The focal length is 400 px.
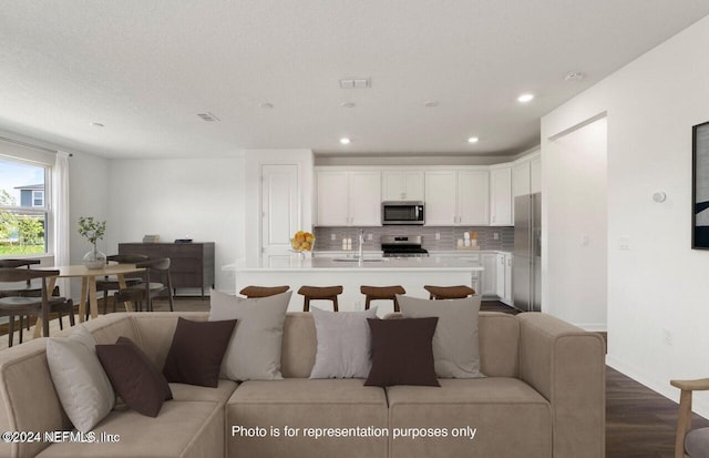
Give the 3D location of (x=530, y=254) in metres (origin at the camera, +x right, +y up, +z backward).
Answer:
(2.46, -0.36, -5.54)

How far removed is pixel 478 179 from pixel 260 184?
388 centimetres

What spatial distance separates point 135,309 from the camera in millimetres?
5410

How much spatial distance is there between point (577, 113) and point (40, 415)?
4.93m

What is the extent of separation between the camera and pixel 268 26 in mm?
2748

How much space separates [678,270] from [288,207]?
17.4 ft

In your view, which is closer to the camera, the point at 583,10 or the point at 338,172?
the point at 583,10

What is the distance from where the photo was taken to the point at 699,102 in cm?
277

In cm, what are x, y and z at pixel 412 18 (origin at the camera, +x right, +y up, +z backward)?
(39, 141, -266)

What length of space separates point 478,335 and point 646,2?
2364 millimetres

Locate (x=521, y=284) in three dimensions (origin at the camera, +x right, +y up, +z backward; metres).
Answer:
(2.50, -0.83, -5.93)

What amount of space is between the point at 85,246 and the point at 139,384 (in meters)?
6.76

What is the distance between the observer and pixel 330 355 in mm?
2322

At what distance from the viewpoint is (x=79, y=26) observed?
2742 millimetres

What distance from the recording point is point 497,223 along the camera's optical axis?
7.02 meters

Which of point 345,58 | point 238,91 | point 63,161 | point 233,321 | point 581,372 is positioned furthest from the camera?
point 63,161

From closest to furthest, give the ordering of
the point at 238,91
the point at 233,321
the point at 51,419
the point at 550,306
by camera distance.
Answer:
1. the point at 51,419
2. the point at 233,321
3. the point at 238,91
4. the point at 550,306

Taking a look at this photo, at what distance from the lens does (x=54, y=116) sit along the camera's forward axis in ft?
16.1

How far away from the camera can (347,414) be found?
1.95 meters

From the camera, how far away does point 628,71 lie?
3.46 metres

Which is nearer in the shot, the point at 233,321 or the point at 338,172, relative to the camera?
the point at 233,321

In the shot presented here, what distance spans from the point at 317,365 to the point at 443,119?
3.78 metres

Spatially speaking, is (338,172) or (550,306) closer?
(550,306)
